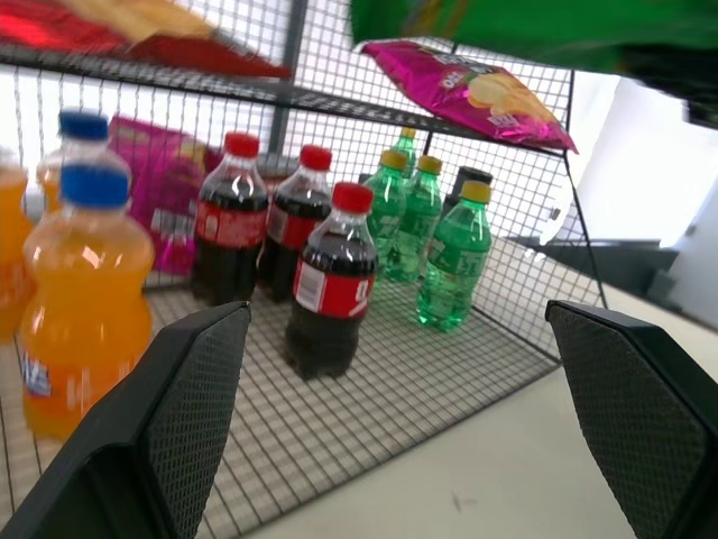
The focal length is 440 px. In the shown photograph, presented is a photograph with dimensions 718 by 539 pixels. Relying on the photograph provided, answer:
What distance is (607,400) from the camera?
0.079 meters

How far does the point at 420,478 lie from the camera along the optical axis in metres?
0.285

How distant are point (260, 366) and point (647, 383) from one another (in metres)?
0.312

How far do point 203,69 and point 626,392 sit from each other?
0.596 feet

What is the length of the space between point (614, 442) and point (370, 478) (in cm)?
22.4

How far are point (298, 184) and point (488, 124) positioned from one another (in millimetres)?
169

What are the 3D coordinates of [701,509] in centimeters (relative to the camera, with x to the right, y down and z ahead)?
(4.7, 3.3, 6.0)

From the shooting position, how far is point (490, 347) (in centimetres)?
46.8

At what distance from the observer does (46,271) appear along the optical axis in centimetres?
20.2

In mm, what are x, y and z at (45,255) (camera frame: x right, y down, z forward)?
(-143, -8, 201)

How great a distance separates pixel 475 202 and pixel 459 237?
3.7cm

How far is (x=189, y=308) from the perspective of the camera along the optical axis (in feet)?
1.292

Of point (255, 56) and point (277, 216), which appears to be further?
point (277, 216)

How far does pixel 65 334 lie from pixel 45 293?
22 millimetres

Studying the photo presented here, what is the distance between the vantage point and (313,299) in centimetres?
32.0

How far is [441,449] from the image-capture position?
31.4 centimetres

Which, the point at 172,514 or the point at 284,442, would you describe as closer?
the point at 172,514

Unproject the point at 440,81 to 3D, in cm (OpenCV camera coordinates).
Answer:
(7.4, -17.0, 39.1)

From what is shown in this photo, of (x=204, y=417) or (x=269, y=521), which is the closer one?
(x=204, y=417)

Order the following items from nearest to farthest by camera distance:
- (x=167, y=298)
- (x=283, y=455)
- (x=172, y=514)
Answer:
(x=172, y=514) → (x=283, y=455) → (x=167, y=298)

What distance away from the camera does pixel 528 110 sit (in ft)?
1.244

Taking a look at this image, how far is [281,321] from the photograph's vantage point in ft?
1.351

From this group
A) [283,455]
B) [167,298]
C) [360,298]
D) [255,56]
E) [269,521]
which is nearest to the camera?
[255,56]
